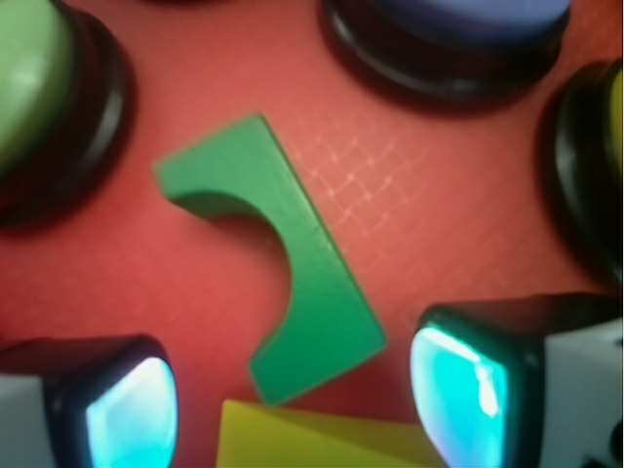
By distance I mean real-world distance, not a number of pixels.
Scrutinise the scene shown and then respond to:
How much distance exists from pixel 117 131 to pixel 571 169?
14.8cm

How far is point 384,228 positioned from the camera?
0.341 feet

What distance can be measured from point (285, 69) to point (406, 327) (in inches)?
3.80

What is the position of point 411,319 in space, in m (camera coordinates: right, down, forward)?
(0.036, 0.025, 0.100)

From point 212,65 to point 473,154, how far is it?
0.318 ft

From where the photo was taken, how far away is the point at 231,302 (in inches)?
4.05

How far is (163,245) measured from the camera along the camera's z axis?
0.11 m

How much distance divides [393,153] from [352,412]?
8.4cm

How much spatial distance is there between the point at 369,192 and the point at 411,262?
27 mm

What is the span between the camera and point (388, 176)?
0.348ft

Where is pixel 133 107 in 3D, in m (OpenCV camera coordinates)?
(-0.058, -0.047, 0.111)

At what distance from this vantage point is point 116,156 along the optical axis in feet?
0.36

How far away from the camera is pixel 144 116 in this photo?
0.364ft

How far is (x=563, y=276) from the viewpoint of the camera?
0.10m

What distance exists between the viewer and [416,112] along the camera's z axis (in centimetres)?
10.8

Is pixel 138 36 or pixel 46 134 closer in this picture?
pixel 46 134

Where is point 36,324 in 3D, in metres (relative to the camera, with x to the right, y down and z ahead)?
(-0.089, 0.029, 0.104)

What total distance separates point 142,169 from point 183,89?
3.2 centimetres

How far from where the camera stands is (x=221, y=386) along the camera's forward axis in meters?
0.10
